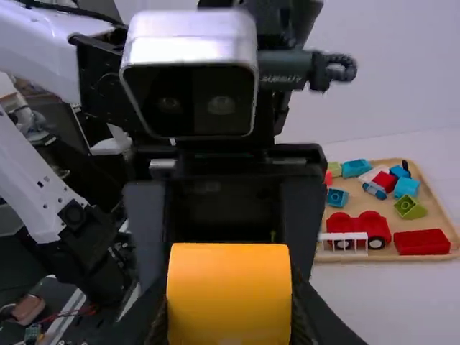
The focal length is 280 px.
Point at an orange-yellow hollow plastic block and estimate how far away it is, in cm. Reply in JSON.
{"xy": [230, 295], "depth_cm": 7.2}
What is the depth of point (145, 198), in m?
0.120
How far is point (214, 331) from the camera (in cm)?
7.2
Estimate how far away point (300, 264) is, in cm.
10.8
